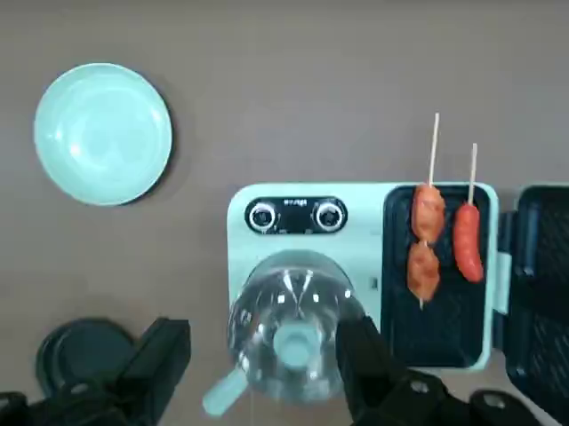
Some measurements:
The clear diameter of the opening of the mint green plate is 185 mm.
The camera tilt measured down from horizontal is 84°.
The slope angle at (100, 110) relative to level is 1°.
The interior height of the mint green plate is 16 mm.
